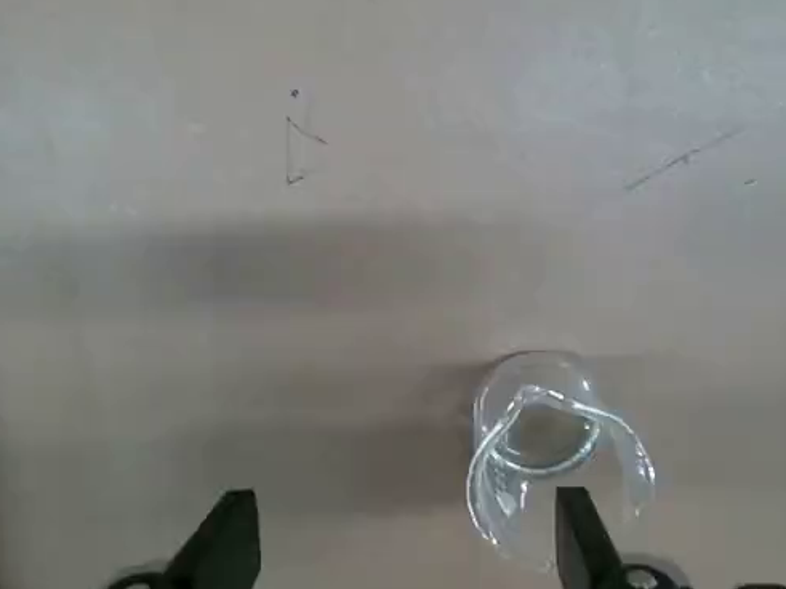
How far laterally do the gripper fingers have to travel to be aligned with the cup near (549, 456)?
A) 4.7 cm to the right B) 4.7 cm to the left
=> A)
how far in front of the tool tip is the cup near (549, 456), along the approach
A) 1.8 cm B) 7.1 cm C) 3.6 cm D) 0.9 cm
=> B)
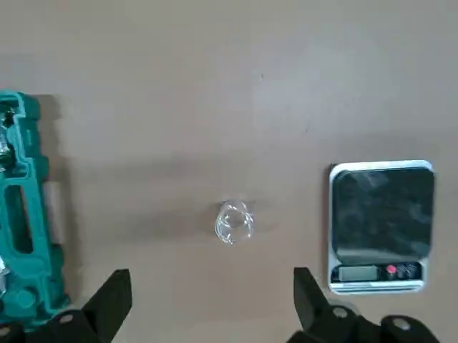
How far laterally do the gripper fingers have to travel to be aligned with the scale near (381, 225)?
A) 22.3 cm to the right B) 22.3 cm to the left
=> A)
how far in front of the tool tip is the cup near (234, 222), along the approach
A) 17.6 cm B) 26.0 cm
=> B)
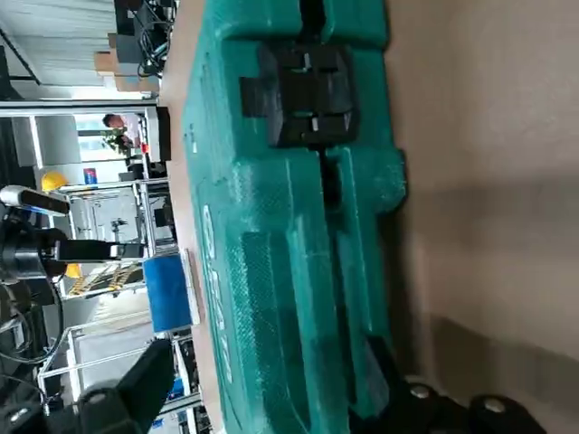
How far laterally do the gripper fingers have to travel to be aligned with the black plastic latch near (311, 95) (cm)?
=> 1.8 cm to the right
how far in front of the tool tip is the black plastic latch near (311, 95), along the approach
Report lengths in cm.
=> 1.4 cm
